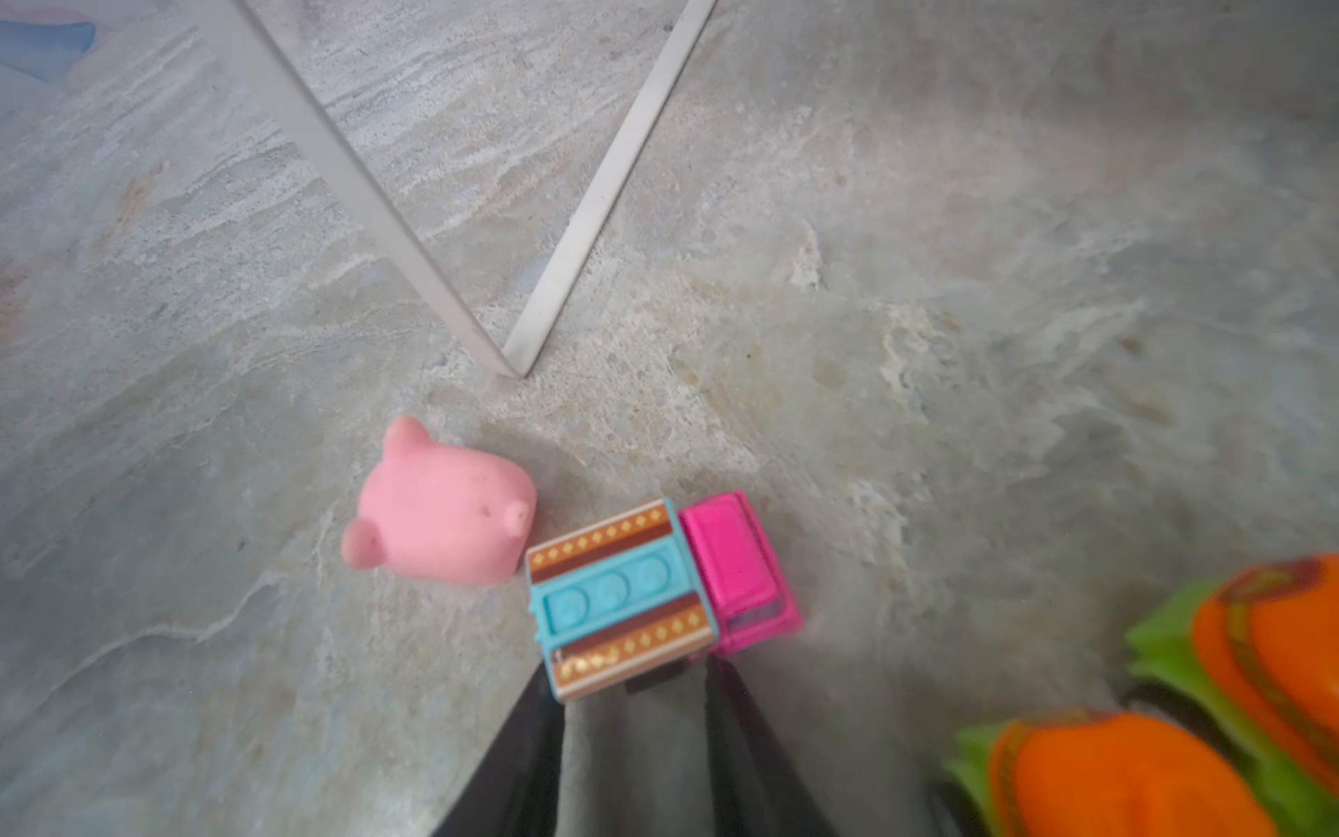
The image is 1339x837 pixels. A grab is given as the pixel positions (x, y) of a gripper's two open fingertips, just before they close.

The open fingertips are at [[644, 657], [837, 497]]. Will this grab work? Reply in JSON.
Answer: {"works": false, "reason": "finger_hits_object"}

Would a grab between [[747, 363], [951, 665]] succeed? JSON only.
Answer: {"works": false, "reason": "misses"}

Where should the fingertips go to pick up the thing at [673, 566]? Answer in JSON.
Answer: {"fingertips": [[646, 487], [705, 732]]}

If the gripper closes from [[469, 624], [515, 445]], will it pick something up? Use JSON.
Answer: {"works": false, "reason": "blocked"}

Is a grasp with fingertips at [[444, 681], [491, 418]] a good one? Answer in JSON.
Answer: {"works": false, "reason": "blocked"}

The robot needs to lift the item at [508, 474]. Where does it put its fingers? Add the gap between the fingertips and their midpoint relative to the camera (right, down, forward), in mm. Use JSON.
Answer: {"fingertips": [[346, 571], [596, 477]], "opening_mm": 69, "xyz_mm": [-42, 26, 121]}

